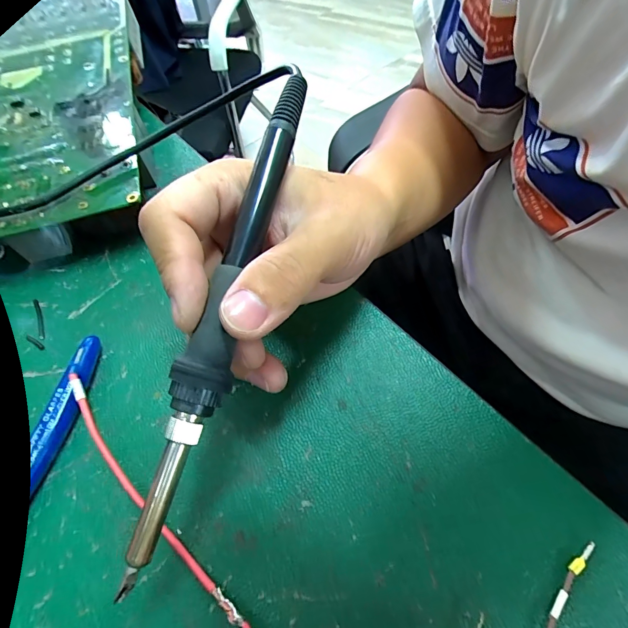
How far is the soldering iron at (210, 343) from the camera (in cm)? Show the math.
Edges: (301, 75), (116, 602)
True size across the line of sight ≈ 21.5 cm
Apparent size = √((301 − 116)² + (602 − 75)²) = 559 px
Focal length ≈ 370 px
Distance from the camera = focal length × true size ÷ apparent size = 370 × 21.5 ÷ 559 = 14.2 cm
